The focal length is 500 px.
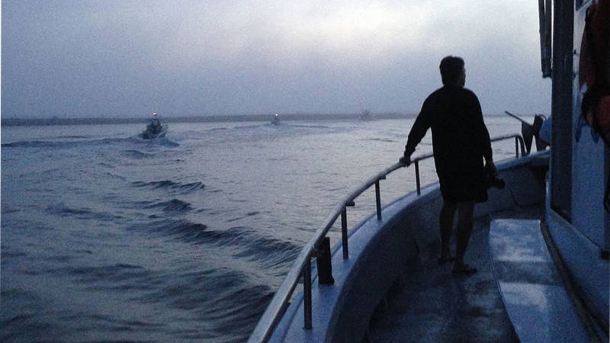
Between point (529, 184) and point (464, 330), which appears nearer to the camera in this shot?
point (464, 330)

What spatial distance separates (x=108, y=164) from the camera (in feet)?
95.5

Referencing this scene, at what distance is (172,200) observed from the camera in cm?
1644

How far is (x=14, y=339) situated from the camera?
5.84 metres

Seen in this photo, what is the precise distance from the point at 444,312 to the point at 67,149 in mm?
40592

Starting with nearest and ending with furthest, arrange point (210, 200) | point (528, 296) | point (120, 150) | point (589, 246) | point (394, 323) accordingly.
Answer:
point (589, 246), point (528, 296), point (394, 323), point (210, 200), point (120, 150)

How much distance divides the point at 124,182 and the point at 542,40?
20474 mm

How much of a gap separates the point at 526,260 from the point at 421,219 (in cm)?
165

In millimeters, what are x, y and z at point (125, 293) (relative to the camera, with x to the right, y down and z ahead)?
(-2614, 1770, 7238)

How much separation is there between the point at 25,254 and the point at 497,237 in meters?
9.90

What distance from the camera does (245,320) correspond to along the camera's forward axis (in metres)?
6.21

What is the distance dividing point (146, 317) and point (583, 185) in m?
5.47

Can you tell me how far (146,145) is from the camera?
42.7 metres

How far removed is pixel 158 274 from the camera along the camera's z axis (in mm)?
8039

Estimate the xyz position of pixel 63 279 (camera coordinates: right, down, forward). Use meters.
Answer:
(-3.90, 1.74, 8.04)

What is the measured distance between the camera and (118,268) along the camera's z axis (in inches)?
333

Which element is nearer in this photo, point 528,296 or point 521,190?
point 528,296

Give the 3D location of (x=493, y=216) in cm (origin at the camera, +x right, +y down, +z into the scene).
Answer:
(216, 51, 569)

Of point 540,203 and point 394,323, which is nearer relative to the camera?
point 394,323

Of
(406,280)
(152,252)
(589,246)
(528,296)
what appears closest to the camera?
(589,246)

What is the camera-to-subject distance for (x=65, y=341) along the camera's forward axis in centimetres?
576

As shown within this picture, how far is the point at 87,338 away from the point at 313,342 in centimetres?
478

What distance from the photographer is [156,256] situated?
30.2 feet
